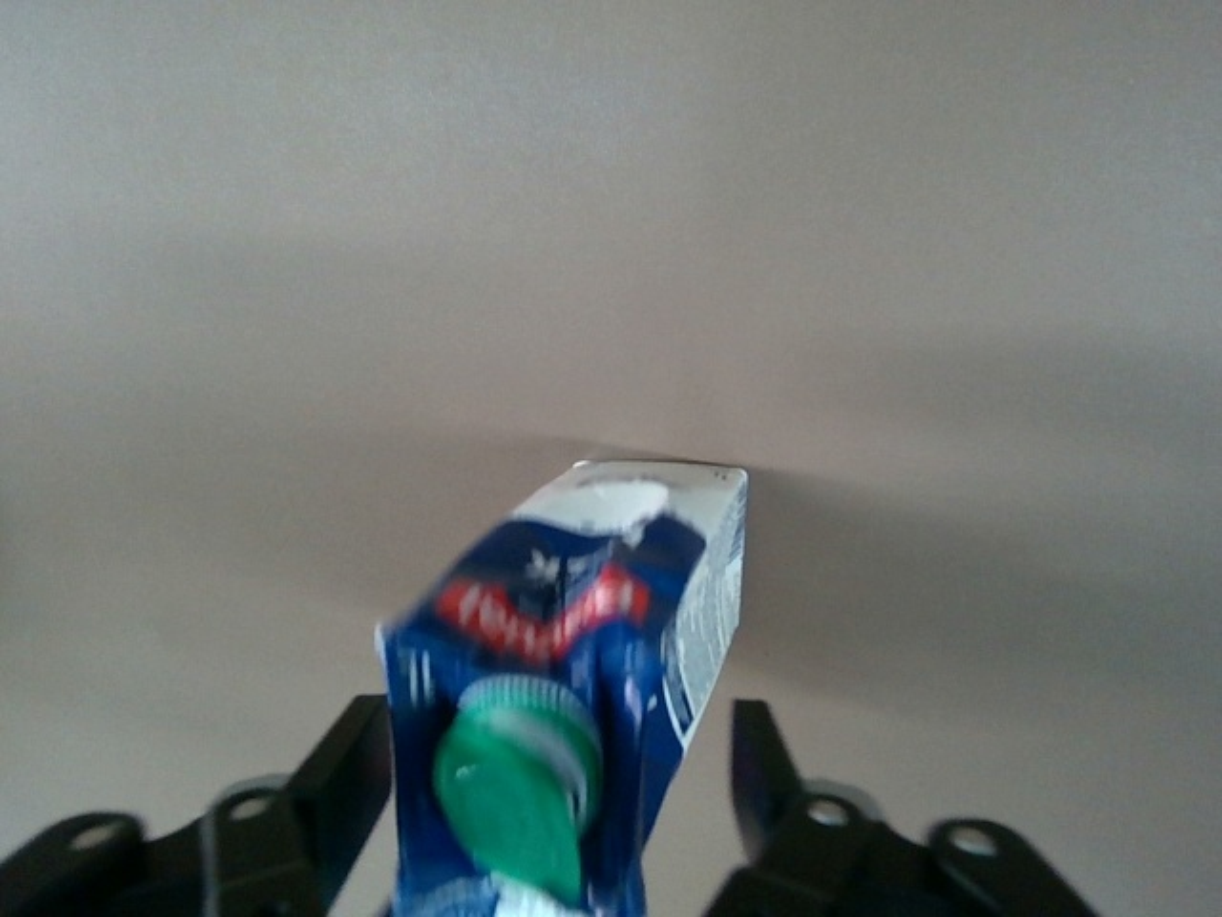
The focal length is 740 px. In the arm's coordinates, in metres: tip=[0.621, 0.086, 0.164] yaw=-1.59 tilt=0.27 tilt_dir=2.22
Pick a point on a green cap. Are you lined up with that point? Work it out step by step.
Green cap: at (520, 753)
Spot straight below the gripper: (567, 730)
Error right in the image ~ 0.001 m
Error up in the image ~ 0.019 m (measured in the arm's xy plane; from this camera angle, the point appears below the landing spot)
Image right, in the arm's axes = (cos(yaw), sin(yaw)) = (cos(-1.59), sin(-1.59)) = (-0.019, -1.000)
Image up, in the arm's axes = (-sin(yaw), cos(yaw)) = (1.000, -0.019)
Move = error right * image right + error up * image up = 0.001 * (-0.019, -1.000) + 0.019 * (1.000, -0.019) = (0.019, -0.001) m
Goal = tip + move = (0.621, 0.086) + (0.019, -0.001) = (0.640, 0.085) m
Length of the move = sqrt(0.019**2 + (-0.001)**2) = 0.019 m
Lined up (within 0.02 m)? 0.019 < 0.02, so yes
